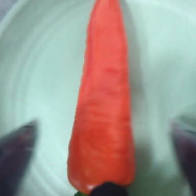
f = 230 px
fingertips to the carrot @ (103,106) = 15 millimeters
